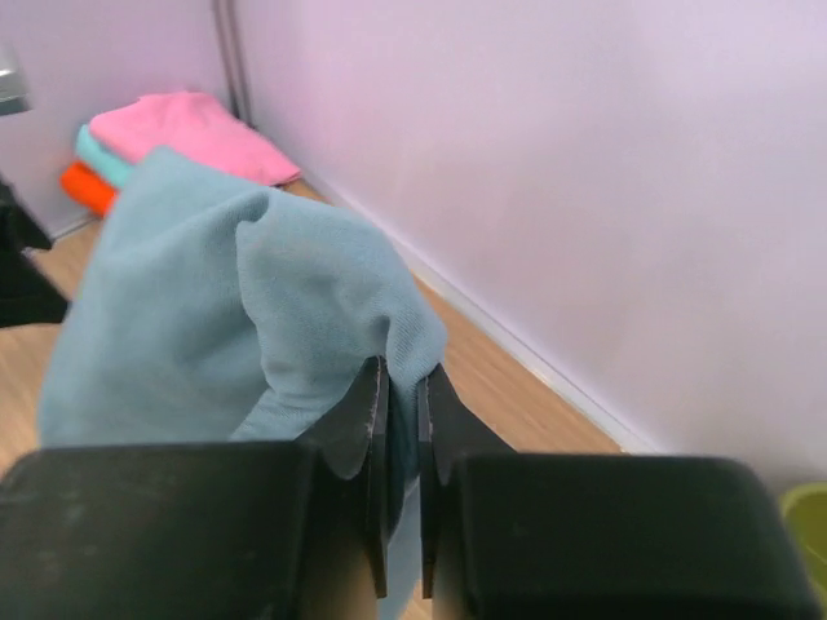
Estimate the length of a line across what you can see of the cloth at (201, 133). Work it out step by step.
Real span ≈ 25.3 cm
Edges: (98, 116), (274, 146)
Span in pixels = √((274 - 98)² + (146 - 116)²) = 179 px
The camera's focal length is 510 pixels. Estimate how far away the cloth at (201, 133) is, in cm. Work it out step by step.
Depth = focal length × real span / span in pixels = 510 × 25.3 / 179 = 72.1 cm
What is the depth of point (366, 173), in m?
0.74
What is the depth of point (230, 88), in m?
0.86
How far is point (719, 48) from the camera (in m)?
0.36
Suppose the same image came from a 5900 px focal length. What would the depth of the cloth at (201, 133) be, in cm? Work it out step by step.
Depth = focal length × real span / span in pixels = 5900 × 25.3 / 179 = 833.9 cm
